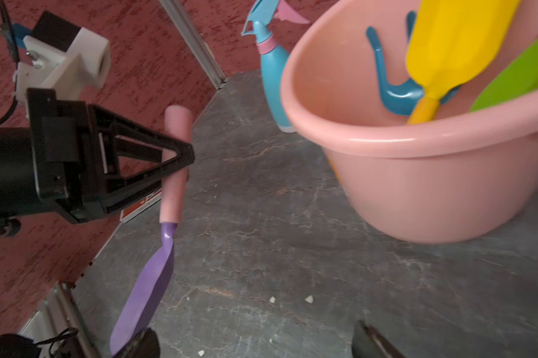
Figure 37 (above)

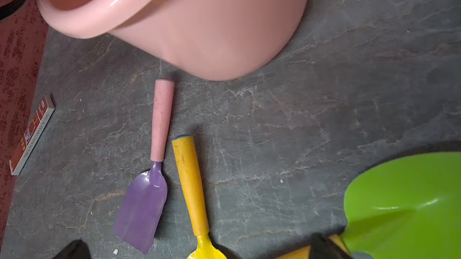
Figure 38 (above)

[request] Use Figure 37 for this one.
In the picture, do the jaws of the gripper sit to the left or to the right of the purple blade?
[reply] right
